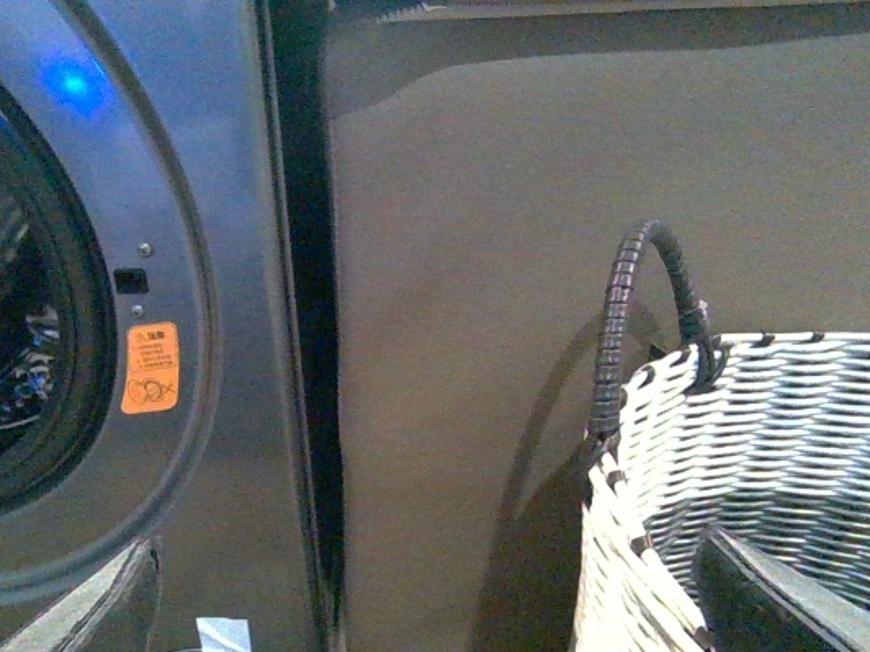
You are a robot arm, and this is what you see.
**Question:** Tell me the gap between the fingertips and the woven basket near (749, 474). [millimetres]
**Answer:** Roughly 413 millimetres

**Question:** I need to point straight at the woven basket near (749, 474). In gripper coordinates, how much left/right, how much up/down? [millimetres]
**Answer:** Right 250 millimetres and down 187 millimetres

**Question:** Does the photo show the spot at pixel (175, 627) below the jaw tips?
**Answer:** Yes

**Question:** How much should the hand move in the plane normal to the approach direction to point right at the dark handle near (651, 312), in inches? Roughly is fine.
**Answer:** Right 6 inches and down 3 inches

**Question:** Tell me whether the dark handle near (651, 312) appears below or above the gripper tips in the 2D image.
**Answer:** Above

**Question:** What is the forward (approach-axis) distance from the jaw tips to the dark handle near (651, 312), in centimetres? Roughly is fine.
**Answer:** Roughly 28 centimetres

